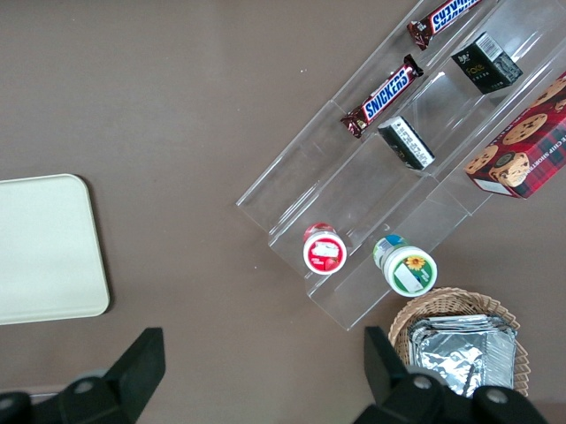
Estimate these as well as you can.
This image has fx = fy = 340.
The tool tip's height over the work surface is 44.8 cm.
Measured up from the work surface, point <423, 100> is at 2.6 cm.
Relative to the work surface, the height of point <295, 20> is 0.0 cm.
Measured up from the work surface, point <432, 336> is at 8.9 cm.
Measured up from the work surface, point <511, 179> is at 23.1 cm.
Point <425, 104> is 2.5 cm above the work surface.
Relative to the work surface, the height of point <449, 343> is 6.1 cm.
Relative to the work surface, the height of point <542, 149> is 23.2 cm.
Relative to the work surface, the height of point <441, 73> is 2.8 cm.
